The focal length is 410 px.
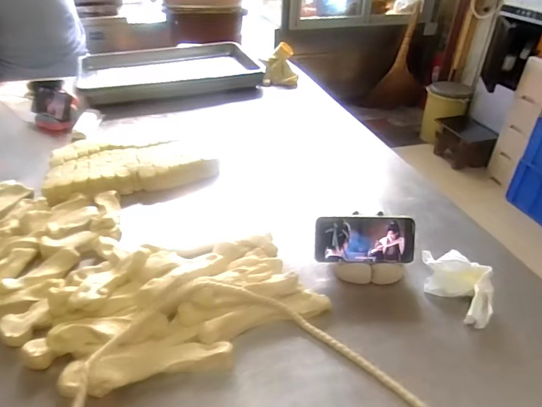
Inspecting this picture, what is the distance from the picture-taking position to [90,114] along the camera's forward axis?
1122 mm

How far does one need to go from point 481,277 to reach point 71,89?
1248mm

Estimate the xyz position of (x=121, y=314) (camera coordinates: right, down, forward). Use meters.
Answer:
(-0.209, 0.155, 0.562)

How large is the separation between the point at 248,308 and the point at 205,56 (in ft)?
4.27

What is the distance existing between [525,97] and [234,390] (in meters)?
2.15

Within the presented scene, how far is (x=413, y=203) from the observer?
830 millimetres

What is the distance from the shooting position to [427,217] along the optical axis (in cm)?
79.4

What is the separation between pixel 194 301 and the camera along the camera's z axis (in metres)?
0.56

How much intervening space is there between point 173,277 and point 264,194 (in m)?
0.37

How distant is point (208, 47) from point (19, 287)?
1283 millimetres

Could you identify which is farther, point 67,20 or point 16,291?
point 67,20

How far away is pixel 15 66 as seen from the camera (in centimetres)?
158.0

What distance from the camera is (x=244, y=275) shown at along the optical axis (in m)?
0.61

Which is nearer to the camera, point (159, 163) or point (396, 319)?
point (396, 319)

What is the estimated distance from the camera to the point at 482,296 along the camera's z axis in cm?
58.8

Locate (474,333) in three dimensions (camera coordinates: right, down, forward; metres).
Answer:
(0.279, 0.178, 0.569)

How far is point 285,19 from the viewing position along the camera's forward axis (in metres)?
2.67

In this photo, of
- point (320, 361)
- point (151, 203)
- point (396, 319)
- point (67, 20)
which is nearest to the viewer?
point (320, 361)

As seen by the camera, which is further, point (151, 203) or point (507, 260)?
point (151, 203)

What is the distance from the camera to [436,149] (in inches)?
97.14

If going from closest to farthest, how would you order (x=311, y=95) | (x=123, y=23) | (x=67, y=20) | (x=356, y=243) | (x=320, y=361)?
(x=320, y=361) < (x=356, y=243) < (x=311, y=95) < (x=67, y=20) < (x=123, y=23)

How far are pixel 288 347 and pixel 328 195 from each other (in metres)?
0.40

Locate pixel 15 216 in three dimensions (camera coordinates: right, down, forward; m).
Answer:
(-0.456, 0.023, 0.712)
